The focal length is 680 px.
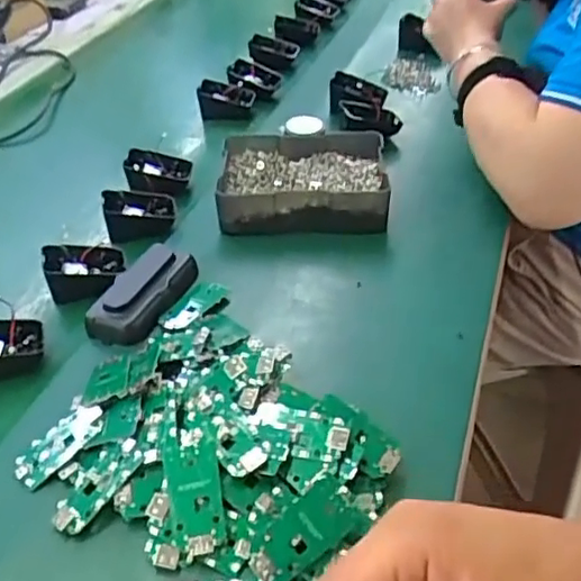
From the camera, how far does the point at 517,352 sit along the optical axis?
867 millimetres

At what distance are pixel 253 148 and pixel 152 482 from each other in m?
0.390

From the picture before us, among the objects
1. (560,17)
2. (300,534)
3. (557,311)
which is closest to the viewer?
(300,534)

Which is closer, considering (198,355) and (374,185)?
(198,355)

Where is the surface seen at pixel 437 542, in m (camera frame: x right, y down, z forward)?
(0.054, 0.092, 0.250)

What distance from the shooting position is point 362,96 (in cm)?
80.1

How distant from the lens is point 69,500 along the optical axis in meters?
0.420

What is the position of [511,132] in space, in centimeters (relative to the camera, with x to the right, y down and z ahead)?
(20.7, -14.8, 63.1)

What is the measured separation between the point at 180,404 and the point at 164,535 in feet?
0.296

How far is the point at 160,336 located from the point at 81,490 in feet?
0.459

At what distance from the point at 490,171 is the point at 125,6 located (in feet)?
2.962

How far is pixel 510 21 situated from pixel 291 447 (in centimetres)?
54.2

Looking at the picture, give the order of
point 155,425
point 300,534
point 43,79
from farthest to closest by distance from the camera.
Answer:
point 43,79 > point 155,425 > point 300,534

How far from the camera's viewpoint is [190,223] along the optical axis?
667mm

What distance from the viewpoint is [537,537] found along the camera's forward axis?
26.0cm

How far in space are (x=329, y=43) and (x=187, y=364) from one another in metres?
0.752

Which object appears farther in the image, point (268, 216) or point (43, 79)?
point (43, 79)

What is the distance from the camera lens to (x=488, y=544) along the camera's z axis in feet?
0.827

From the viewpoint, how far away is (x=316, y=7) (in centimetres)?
111.8

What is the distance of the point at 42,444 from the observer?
44.7cm

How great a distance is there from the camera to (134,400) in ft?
1.468

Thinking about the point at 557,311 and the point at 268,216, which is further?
the point at 557,311

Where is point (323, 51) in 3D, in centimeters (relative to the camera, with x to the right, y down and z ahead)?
(5.1, -37.4, 104.7)
